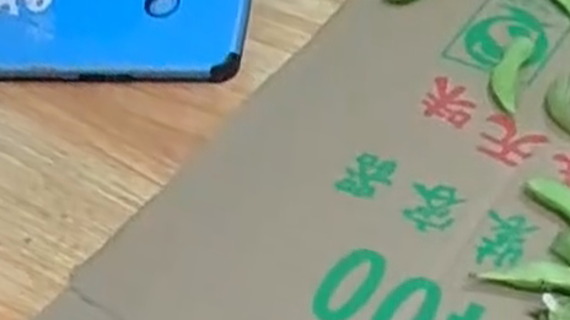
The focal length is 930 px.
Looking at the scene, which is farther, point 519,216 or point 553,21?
point 553,21

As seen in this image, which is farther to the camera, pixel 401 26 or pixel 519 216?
pixel 401 26

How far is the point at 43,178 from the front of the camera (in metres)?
0.411

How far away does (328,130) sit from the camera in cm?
39.5

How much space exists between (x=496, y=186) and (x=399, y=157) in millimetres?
41

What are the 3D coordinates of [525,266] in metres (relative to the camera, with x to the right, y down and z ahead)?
(0.085, 0.038, 0.332)

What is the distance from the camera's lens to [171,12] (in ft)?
1.479

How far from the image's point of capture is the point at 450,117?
0.389 metres

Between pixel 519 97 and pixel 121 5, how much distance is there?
19.6cm

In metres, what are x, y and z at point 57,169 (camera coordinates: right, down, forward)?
(-0.101, 0.004, 0.413)

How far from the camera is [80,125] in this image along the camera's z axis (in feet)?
1.410

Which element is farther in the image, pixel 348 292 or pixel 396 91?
pixel 396 91

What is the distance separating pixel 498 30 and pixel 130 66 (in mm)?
171

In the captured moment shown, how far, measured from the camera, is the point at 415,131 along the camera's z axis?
1.269 ft

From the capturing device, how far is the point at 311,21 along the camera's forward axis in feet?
1.474

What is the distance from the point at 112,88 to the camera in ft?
1.447

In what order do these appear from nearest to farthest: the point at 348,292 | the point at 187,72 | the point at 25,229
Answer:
the point at 348,292 < the point at 25,229 < the point at 187,72

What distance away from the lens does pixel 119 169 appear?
0.409 metres

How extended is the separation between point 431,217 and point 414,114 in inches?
2.13

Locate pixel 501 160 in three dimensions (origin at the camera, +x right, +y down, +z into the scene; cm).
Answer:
(8.6, 0.0, 37.0)

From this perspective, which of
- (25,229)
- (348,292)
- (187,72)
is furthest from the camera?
(187,72)

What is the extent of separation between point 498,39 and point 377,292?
13.9 cm

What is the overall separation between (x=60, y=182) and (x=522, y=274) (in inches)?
7.90
